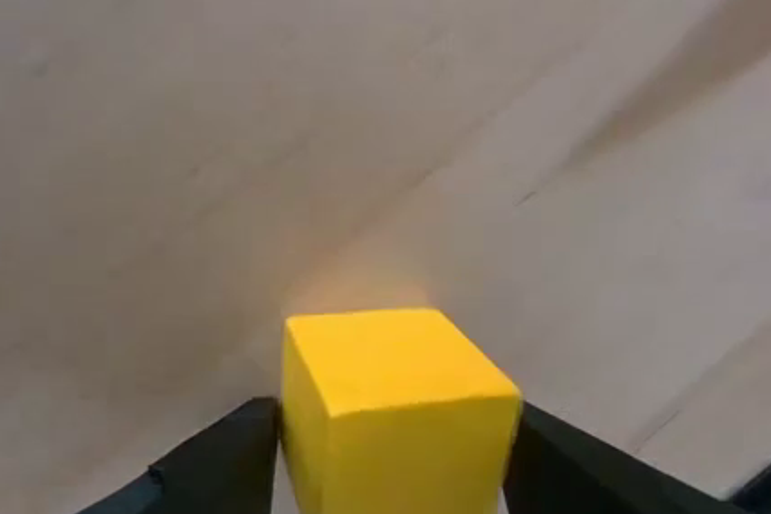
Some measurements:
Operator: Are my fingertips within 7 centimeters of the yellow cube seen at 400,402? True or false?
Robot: true
